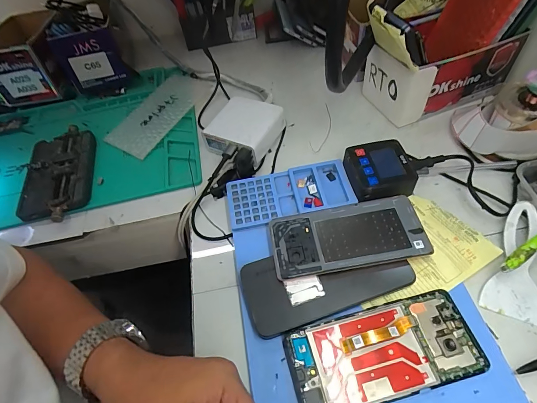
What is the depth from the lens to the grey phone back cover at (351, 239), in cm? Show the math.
Edge pixels: (273, 251), (421, 224)
Real size parallel to the image plane: about 16.2 cm
Size in pixels = sqrt((421 - 273)^2 + (251 - 224)^2) = 150 px
Focal length: about 330 px
Distance = focal length * real size / size in pixels = 330 * 16.2 / 150 = 35.6 cm
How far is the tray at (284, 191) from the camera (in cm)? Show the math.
Edge pixels: (228, 207), (348, 180)
Real size parallel to the image plane: about 15.0 cm
Size in pixels = sqrt((348 - 228)^2 + (207 - 180)^2) = 123 px
Distance = focal length * real size / size in pixels = 330 * 15.0 / 123 = 40.2 cm
